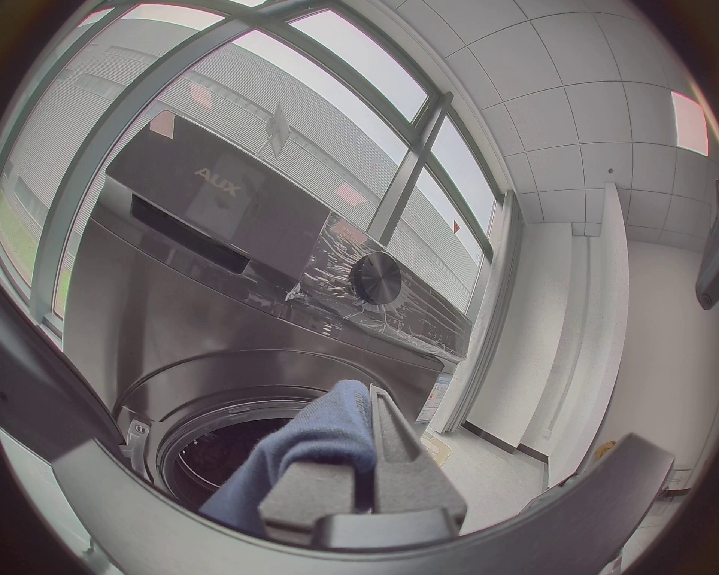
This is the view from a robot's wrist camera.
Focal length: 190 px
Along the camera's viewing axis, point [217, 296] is 5.6 in out.
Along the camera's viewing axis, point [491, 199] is 79.7 in out.
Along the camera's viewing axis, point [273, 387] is 7.2 in out.
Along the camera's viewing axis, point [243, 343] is 6.3 in out.
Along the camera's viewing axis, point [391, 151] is 45.6 in out.
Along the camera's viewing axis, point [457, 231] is 64.9 in out.
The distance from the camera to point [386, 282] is 8.6 in.
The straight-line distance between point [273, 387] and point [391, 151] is 57.5 in.
